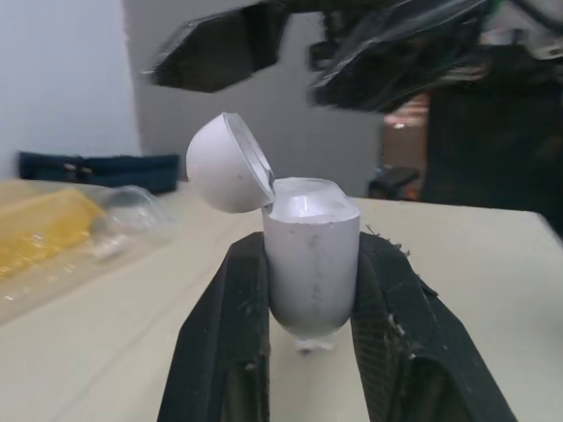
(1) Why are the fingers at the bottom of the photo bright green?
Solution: They're black, not green.
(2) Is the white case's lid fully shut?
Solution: No, the lid is open.
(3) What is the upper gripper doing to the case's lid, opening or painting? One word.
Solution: Opening
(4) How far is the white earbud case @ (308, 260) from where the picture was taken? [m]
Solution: 0.075
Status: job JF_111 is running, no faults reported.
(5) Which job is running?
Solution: Job JF_111
